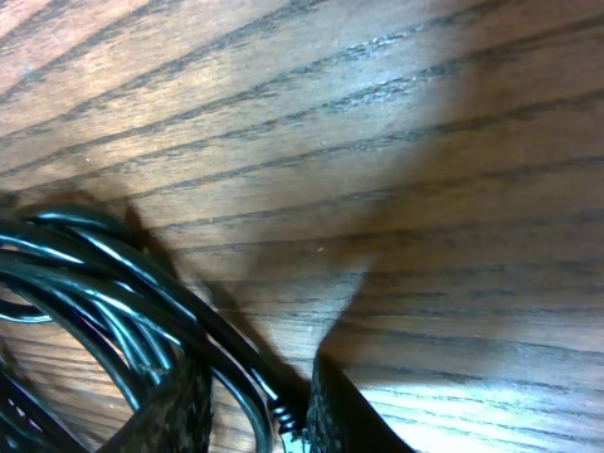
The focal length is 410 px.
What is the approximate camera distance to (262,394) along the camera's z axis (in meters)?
0.102

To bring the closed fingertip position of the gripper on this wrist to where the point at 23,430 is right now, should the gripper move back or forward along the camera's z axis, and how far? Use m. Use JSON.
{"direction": "forward", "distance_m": 0.047}

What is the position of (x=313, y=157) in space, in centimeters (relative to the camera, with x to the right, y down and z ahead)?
(0.2, -1.3, 7.6)

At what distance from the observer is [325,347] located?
95mm

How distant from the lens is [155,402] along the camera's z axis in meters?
0.065

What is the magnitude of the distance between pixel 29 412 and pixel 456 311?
15.7 cm

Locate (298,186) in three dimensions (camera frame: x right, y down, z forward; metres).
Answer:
(-0.001, -0.008, 0.079)

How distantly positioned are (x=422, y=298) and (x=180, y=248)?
5.5 centimetres

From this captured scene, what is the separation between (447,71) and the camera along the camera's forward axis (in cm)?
6.4

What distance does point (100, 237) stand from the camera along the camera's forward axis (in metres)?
0.089

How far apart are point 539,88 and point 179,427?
7.3 cm

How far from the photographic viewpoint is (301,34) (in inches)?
2.64

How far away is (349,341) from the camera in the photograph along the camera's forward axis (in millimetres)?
92

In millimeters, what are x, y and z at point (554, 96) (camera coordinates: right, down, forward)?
(36, -19, 61)

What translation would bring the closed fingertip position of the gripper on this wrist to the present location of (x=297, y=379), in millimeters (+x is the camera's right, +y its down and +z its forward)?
(7, 4, 8)

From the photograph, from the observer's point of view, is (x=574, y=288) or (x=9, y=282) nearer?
(x=574, y=288)

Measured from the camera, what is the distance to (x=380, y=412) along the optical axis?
9.9 cm

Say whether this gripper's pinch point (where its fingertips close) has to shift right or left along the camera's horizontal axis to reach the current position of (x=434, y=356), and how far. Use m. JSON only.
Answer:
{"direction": "right", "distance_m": 0.036}

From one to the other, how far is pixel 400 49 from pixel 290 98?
0.064 feet

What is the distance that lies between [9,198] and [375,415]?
108 millimetres

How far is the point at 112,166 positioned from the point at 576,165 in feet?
0.291

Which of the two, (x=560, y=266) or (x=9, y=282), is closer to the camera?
(x=560, y=266)

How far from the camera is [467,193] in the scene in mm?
71

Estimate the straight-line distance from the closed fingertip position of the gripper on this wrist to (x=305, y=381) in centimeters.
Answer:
1.2
